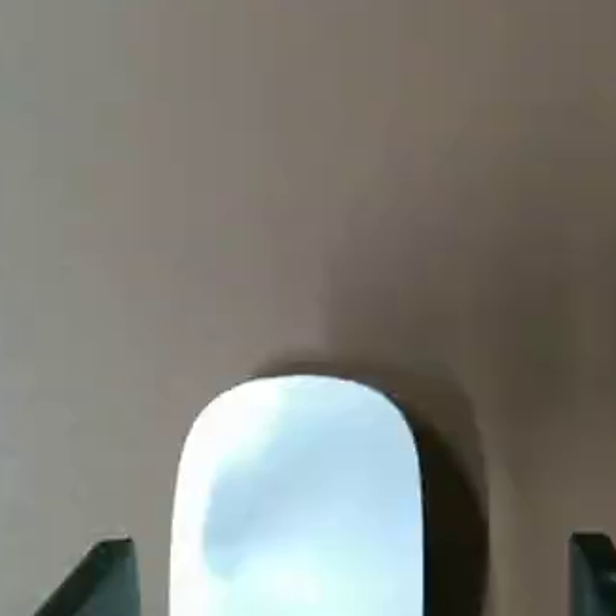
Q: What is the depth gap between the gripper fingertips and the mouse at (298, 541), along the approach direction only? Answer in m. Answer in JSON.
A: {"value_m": 0.008}
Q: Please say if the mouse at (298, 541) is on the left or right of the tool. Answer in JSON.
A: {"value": "left"}
